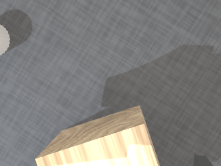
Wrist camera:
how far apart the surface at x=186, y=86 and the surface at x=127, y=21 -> Roughly 5.6 centimeters
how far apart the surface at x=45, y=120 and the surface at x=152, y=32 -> Roughly 8.9 centimeters
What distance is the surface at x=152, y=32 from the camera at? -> Roughly 18.0 centimeters
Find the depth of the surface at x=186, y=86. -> Roughly 18.1 centimeters
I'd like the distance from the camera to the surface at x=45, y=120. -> Roughly 18.9 centimeters
